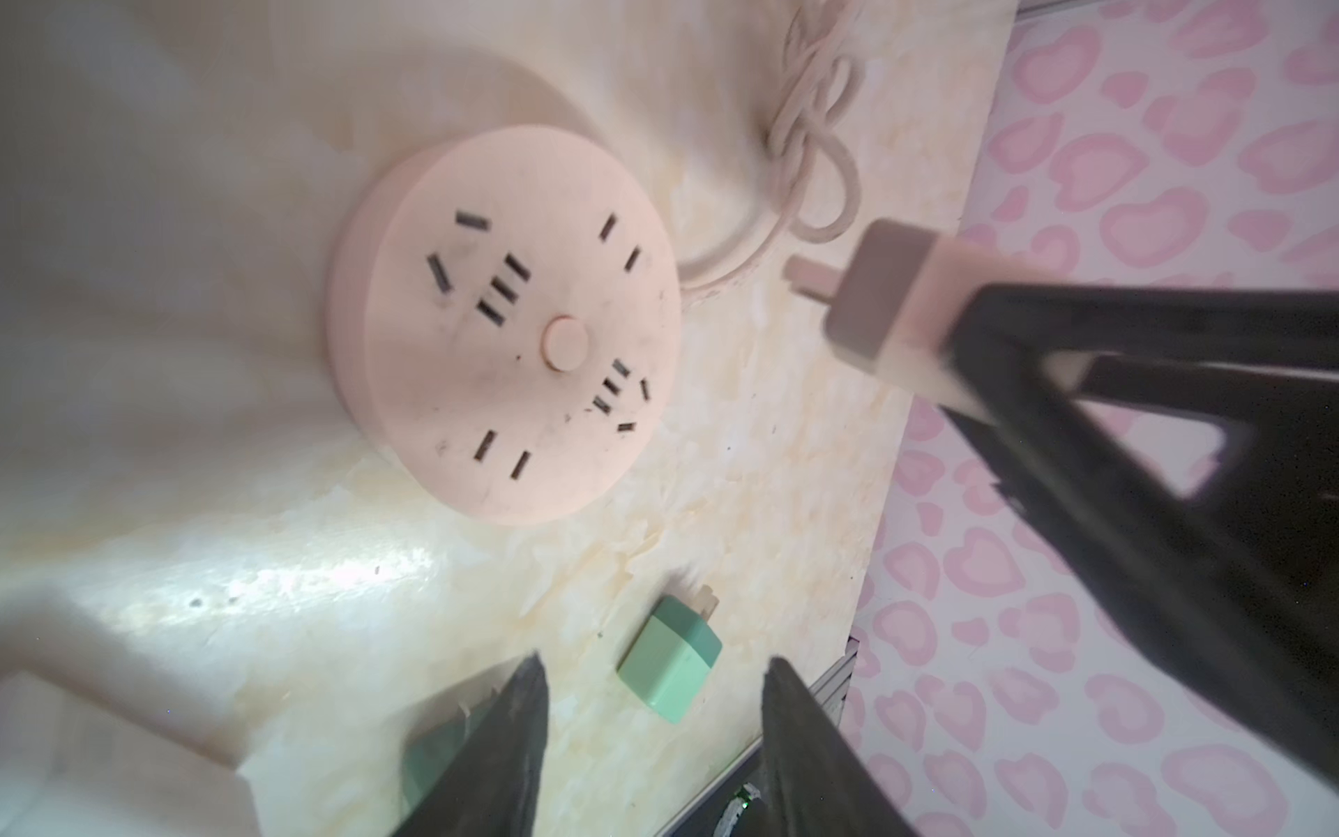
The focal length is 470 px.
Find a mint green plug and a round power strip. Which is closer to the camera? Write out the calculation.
Mint green plug: pixel (676, 649), depth ~ 22.6 cm
Round power strip: pixel (504, 298), depth ~ 11.4 cm
Depths: 11.4 < 22.6
Closer to the camera: round power strip
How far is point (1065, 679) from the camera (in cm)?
47.6
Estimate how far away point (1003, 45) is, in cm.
46.5
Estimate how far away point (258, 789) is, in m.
0.125
